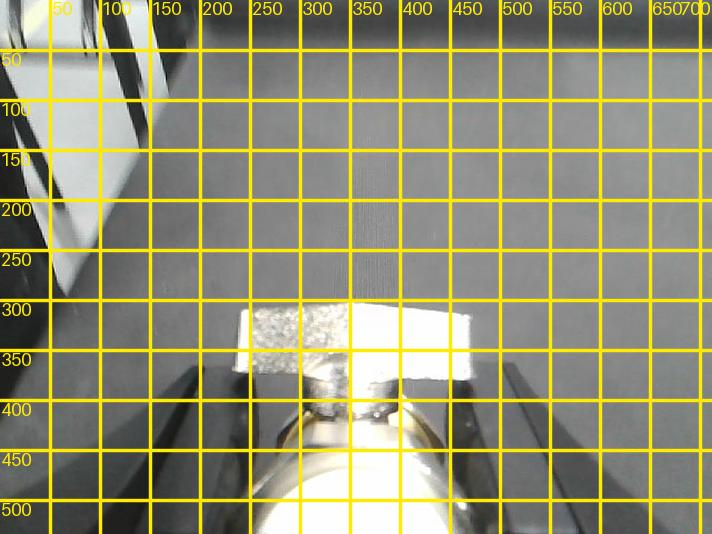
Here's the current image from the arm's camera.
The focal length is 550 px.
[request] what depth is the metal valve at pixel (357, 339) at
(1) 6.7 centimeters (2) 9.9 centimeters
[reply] 2
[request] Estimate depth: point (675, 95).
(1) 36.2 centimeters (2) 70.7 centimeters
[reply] 2
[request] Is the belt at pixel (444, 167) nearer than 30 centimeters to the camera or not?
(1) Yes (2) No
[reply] 2
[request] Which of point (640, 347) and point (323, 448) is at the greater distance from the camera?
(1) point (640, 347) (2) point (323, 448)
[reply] 1
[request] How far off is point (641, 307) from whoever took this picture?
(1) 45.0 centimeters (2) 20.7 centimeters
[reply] 1
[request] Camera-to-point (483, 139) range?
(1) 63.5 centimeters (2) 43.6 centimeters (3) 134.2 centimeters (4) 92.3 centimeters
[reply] 1
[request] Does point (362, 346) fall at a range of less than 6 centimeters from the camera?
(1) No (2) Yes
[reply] 1
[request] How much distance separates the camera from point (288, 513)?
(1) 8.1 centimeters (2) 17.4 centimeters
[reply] 1
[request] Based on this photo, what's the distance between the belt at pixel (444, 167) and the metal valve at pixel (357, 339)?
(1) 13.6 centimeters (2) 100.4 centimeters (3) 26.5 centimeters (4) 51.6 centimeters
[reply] 4
